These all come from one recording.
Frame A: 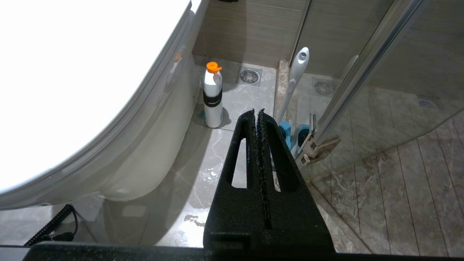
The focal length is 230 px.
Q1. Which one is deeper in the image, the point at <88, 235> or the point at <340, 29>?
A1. point at <340, 29>

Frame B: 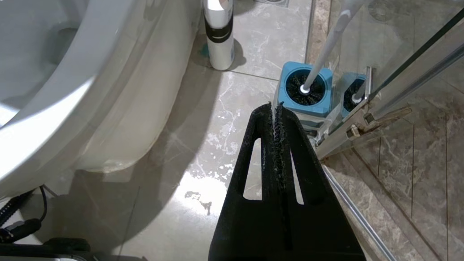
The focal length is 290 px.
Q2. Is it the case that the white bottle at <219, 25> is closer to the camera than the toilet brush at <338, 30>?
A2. No

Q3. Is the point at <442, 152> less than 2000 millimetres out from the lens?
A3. Yes

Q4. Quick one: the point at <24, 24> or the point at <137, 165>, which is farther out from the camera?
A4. point at <137, 165>

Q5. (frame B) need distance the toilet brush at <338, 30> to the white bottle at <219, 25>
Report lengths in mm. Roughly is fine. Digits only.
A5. 273

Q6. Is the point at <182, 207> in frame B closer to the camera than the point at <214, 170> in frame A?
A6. Yes

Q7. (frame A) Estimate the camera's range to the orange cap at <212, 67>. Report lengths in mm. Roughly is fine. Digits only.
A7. 644

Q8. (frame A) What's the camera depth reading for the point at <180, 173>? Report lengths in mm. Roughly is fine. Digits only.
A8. 765

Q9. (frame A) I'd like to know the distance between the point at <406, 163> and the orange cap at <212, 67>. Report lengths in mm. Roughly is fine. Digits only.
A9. 742

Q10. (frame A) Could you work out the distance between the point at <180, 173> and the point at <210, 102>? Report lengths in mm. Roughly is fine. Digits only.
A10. 251

